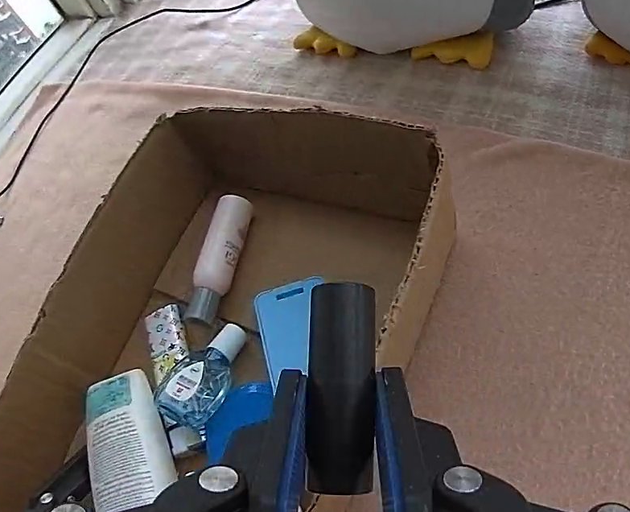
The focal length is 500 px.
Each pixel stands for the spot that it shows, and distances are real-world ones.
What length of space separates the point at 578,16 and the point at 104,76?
45.5 centimetres

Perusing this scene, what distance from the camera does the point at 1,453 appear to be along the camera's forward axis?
209 millimetres

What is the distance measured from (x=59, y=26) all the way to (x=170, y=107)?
1.121 ft

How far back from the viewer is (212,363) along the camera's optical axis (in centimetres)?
22.3

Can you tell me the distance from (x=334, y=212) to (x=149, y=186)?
10.5 cm

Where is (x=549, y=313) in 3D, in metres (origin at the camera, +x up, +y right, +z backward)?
(-0.026, 0.104, -0.203)

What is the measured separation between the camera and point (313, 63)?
0.35m

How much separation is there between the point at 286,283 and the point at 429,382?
8.8 cm

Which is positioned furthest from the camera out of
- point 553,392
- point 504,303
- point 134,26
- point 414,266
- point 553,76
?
point 134,26

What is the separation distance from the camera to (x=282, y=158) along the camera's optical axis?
25.6cm

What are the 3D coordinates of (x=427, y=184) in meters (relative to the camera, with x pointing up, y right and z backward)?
(0.032, 0.051, -0.218)

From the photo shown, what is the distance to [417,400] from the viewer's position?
20.6 centimetres

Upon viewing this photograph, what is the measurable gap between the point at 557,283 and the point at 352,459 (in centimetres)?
14.6

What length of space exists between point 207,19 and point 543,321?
42.2cm

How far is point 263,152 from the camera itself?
10.24 inches

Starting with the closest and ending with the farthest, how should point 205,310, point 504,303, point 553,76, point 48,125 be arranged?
point 504,303
point 205,310
point 553,76
point 48,125

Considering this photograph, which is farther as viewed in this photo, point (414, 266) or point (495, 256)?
point (495, 256)

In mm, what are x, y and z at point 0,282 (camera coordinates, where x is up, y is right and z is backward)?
(-22, -267, -360)

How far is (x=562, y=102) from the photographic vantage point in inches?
10.18

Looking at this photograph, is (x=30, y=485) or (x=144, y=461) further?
(x=30, y=485)

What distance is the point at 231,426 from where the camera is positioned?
21.1cm

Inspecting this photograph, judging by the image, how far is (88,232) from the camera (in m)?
0.24

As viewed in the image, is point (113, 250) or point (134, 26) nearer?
point (113, 250)
